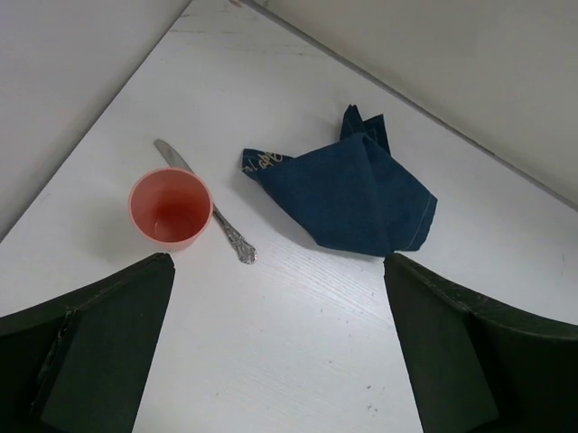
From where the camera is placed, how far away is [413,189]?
0.554 metres

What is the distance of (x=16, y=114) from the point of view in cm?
38.6

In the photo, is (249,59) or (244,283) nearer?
(244,283)

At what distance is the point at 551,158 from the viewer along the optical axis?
0.664 meters

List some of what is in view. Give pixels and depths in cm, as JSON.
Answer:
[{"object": "cup", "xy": [170, 207], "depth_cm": 47.8}]

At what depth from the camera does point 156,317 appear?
133mm

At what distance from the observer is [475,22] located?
1.678ft

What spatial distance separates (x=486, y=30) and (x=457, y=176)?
9.66 inches

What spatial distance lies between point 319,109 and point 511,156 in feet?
1.332

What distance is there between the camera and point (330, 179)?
0.481 meters

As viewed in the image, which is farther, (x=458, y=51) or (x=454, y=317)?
(x=458, y=51)

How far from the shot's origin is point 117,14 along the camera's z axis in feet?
1.495

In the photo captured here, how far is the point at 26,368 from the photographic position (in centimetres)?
6.8

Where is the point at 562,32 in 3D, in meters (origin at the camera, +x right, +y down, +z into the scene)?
(0.368, -0.258, 0.477)

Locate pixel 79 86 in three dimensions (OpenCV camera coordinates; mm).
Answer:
(-278, -177, 456)

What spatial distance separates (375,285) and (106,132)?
46.2 centimetres

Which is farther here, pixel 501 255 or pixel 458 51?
pixel 501 255

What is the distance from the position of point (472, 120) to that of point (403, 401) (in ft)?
1.687
